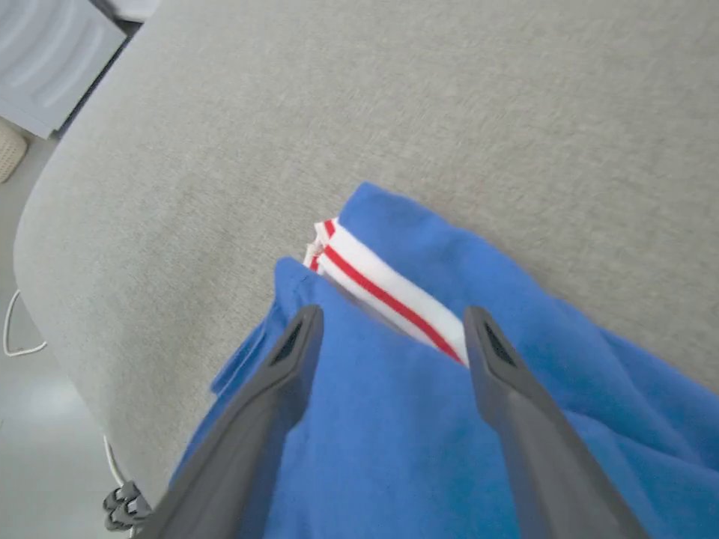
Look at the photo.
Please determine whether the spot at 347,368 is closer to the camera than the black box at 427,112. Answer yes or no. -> I can't see the black box here.
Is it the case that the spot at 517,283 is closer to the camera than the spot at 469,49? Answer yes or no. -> Yes.
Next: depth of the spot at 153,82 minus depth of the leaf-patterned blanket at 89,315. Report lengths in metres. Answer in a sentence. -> This image doesn't seem to have a leaf-patterned blanket in it.
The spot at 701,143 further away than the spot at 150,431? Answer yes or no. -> No.
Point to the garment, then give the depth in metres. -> 397,450, 0.129 meters
